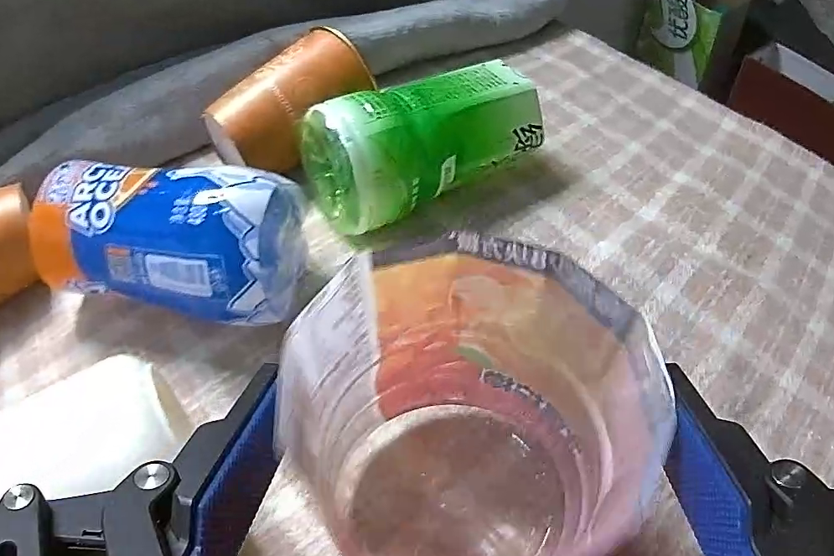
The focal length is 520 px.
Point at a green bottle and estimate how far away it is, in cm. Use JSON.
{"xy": [379, 153], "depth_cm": 21.7}
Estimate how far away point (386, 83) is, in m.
0.361
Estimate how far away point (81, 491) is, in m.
0.094
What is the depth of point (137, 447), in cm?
10.7
